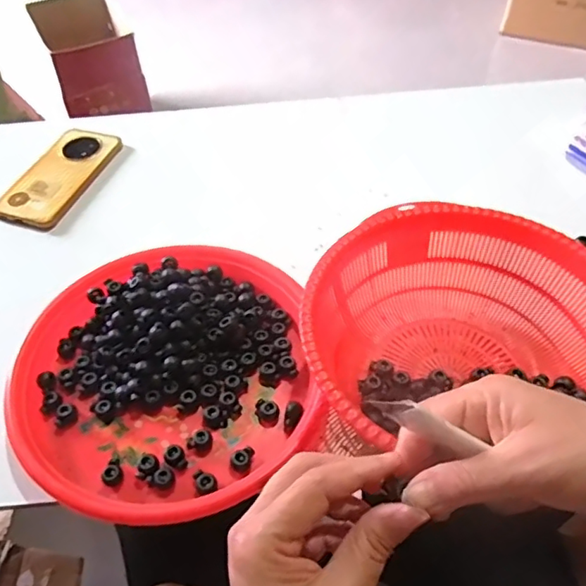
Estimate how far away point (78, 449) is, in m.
0.435
